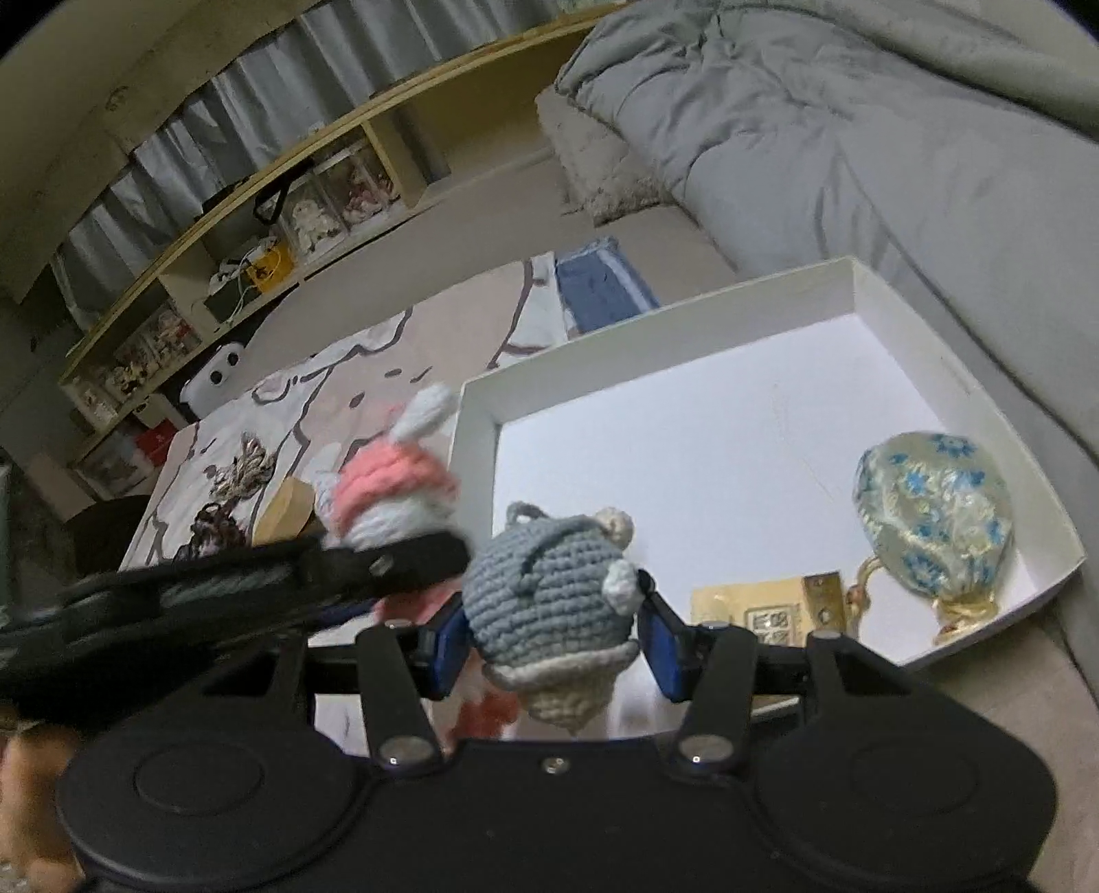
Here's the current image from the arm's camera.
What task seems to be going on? A gripper seems to be moving small items such as a knitted toy into or out of a white open box.
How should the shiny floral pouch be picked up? Pinch its soft body gently, and keep its cord from snagging on the gripper.
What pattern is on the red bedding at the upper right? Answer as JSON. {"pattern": "none visible", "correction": "the bedding at the upper right is plain grey, not red"}
Which one is closer to the lens, the brocade pouch seen at (931,516) or the grey crochet toy seen at (550,598), in this image? Reply in plain English. Closer: the grey crochet toy
Compute the norm of the vector from the brocade pouch seen at (931,516) to the grey crochet toy seen at (550,598). Use cm. Reply in plain English. They're about 19.7 centimeters apart.
